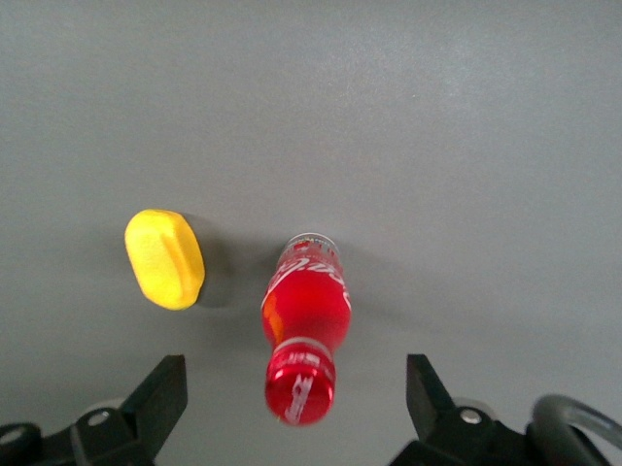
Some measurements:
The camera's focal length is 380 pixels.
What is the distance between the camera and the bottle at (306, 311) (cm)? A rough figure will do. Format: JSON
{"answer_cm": 17}

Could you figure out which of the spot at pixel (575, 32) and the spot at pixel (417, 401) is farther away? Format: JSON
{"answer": "spot at pixel (575, 32)"}

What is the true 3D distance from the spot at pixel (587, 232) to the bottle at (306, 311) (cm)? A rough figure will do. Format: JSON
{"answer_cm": 27}

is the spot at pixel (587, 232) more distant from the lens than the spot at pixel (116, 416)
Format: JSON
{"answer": true}

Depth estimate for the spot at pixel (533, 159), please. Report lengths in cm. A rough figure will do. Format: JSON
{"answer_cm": 29}

